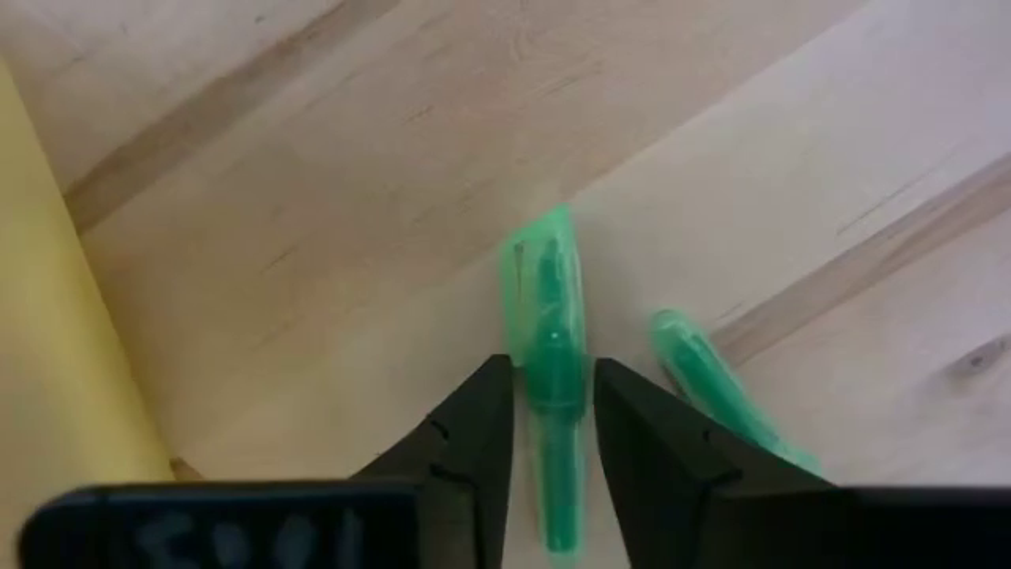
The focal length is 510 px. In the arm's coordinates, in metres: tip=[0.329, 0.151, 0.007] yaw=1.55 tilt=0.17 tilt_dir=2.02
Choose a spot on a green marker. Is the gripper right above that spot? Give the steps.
Green marker: at (545, 318)
Spot straight below the gripper: (557, 378)
Offset right in the image: about -0.003 m
Offset up in the image: about 0.016 m
Image right, in the arm's axes = (cos(yaw), sin(yaw)) = (cos(1.55), sin(1.55)) = (0.021, 1.000)
Image up, in the arm's axes = (-sin(yaw), cos(yaw)) = (-1.000, 0.021)
Move = offset right * image right + offset up * image up = -0.003 * (0.021, 1.000) + 0.016 * (-1.000, 0.021) = (-0.016, -0.003) m
Target = tip + move = (0.329, 0.151) + (-0.016, -0.003) = (0.313, 0.148) m
Distance to move = sqrt((-0.016)^2 + (-0.003)^2) = 0.016 m
Lined up (within 0.02 m)? 0.016 < 0.02, so yes
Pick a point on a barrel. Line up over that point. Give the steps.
Barrel: at (552, 402)
Spot straight below the gripper: (557, 378)
Offset right in the image: about -0.002 m
Offset up in the image: about -0.002 m
Image right, in the arm's axes = (cos(yaw), sin(yaw)) = (cos(1.55), sin(1.55)) = (0.021, 1.000)
Image up, in the arm's axes = (-sin(yaw), cos(yaw)) = (-1.000, 0.021)
Move = offset right * image right + offset up * image up = -0.002 * (0.021, 1.000) + (-0.002) * (-1.000, 0.021) = (0.002, -0.002) m
Target = tip + move = (0.329, 0.151) + (0.002, -0.002) = (0.331, 0.149) m
Distance to move = sqrt(0.002^2 + (-0.002)^2) = 0.003 m
Lined up already (within 0.02 m)? 0.003 < 0.02, so yes
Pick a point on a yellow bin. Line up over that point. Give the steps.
Yellow bin: at (48, 334)
Spot straight below the gripper: (557, 378)
Offset right in the image: about -0.090 m
Offset up in the image: about 0.018 m
Image right, in the arm's axes = (cos(yaw), sin(yaw)) = (cos(1.55), sin(1.55)) = (0.021, 1.000)
Image up, in the arm's axes = (-sin(yaw), cos(yaw)) = (-1.000, 0.021)
Move = offset right * image right + offset up * image up = -0.090 * (0.021, 1.000) + 0.018 * (-1.000, 0.021) = (-0.020, -0.090) m
Target = tip + move = (0.329, 0.151) + (-0.020, -0.090) = (0.309, 0.061) m
Distance to move = sqrt((-0.020)^2 + (-0.090)^2) = 0.092 m
Lined up already (within 0.02 m)? 0.092 >= 0.02, so no
